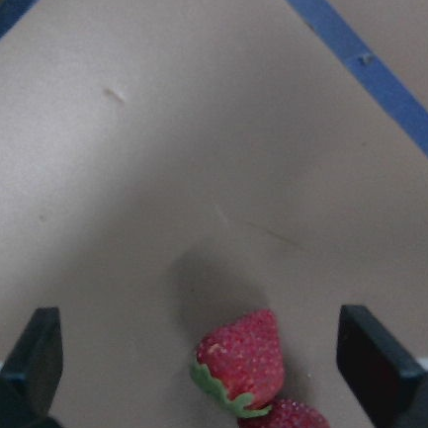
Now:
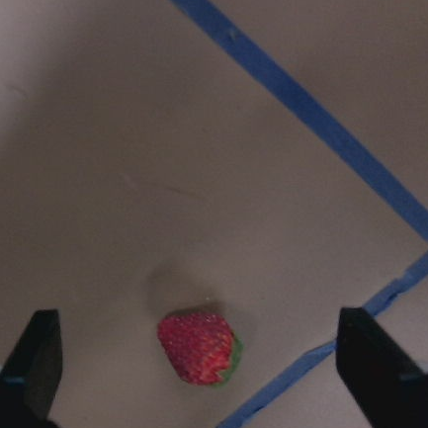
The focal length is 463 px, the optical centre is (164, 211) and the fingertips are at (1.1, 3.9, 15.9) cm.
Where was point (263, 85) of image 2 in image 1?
[396, 120]
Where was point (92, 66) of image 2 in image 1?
[201, 76]
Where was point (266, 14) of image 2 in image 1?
[406, 41]
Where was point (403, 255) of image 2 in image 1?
out of view
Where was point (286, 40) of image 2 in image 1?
[427, 72]
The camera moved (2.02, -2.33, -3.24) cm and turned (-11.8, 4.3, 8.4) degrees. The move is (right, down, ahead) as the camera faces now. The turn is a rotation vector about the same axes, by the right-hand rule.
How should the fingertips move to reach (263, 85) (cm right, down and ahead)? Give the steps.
In image 1: (396, 120)
Lens distortion: small
Without the rotation = (396, 120) rotated by (11.8, -4.3, -8.4) degrees = (345, -12)
Disparity in y = -12 − 85 = -97 px
Pixels from centre = -12 − 211 = -223 px
Depth = (focal length × move down − pixels from centre × move ahead) ÷ disparity = (463 × (-2.33) − (-223) × (-3.24)) ÷ (-97) = (-1078.79 − 722.52) ÷ (-97) = -1801.31 ÷ (-97) = 18.6 cm
Right of the camera = (x − centre x) × depth ÷ focal length = (263 − 164) × 18.6 ÷ 463 = 4.0 cm
Down from the camera = (y − centre y) × depth ÷ focal length = (85 − 211) × 18.6 ÷ 463 = -5.1 cm
From the fingertips = (right, down, depth) − fingertips = (4.0, -5.1, 18.6) − (1.1, 3.9, 15.9) = (2.9, -9.0, 2.7) cm
Between the fingers? no
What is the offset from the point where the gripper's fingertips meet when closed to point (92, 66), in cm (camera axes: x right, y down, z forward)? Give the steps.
In image 1: (201, 76)
Lens distortion: small
Without the rotation = (201, 76) rotated by (11.8, -4.3, -8.4) degrees = (139, -37)
Disparity in y = -37 − 66 = -103 px
Pixels from centre = -37 − 211 = -248 px
Depth = (focal length × move down − pixels from centre × move ahead) ÷ disparity = (463 × (-2.33) − (-248) × (-3.24)) ÷ (-103) = (-1078.79 − 803.52) ÷ (-103) = -1882.31 ÷ (-103) = 18.3 cm
Right of the camera = (x − centre x) × depth ÷ focal length = (92 − 164) × 18.3 ÷ 463 = -2.8 cm
Down from the camera = (y − centre y) × depth ÷ focal length = (66 − 211) × 18.3 ÷ 463 = -5.7 cm
From the fingertips = (right, down, depth) − fingertips = (-2.8, -5.7, 18.3) − (1.1, 3.9, 15.9) = (-3.9, -9.6, 2.4) cm
Between the fingers? no
